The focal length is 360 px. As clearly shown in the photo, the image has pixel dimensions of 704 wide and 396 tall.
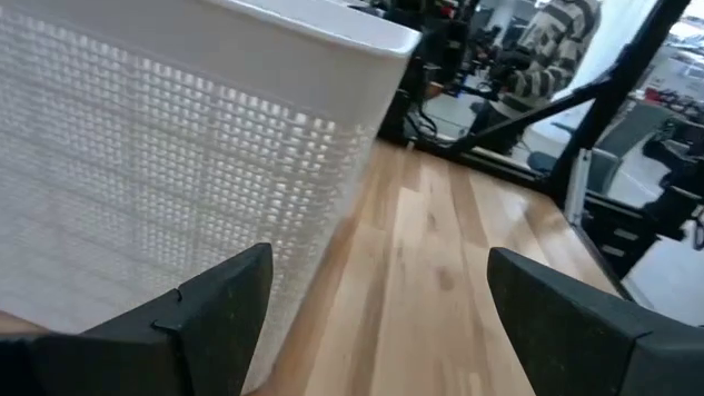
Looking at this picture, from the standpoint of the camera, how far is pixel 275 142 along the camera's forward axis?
12.7cm

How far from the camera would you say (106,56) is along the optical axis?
12.3 centimetres

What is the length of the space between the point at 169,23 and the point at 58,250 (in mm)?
140

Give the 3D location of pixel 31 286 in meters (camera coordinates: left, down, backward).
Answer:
(0.178, 0.049, -0.198)

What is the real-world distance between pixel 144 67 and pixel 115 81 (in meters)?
0.015

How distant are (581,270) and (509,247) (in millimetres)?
106

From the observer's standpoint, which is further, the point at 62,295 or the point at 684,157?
the point at 684,157

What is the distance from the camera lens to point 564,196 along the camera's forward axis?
0.711m

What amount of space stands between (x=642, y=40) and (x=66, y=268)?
2.644 feet

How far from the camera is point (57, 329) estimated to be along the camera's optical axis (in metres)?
0.215

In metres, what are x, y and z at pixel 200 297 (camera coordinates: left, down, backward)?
(0.030, 0.020, -0.072)

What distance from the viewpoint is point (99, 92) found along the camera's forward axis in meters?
0.131

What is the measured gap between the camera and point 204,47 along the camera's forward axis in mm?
114

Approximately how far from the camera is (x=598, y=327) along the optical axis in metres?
0.064

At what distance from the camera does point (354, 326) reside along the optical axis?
300 millimetres

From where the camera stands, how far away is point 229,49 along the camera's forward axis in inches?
4.42

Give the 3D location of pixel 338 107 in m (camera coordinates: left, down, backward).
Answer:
(0.004, -0.030, -0.119)

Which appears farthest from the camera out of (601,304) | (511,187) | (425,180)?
(511,187)

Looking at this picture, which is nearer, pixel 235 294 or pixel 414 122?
pixel 235 294

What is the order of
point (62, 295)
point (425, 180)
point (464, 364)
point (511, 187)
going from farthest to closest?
point (511, 187), point (425, 180), point (464, 364), point (62, 295)

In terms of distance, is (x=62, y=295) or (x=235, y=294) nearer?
(x=235, y=294)

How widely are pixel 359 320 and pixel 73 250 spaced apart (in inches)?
8.26

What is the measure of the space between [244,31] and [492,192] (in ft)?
2.049
